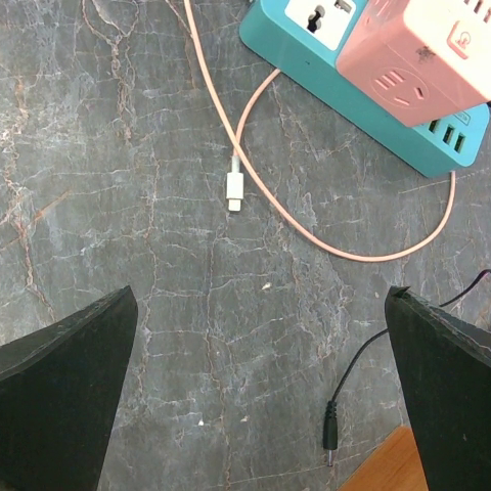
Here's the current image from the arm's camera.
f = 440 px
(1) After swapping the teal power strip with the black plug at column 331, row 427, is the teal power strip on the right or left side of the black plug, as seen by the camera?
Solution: left
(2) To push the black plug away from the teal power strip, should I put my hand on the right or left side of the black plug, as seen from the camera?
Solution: right
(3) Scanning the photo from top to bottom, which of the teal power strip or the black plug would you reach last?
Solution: the black plug
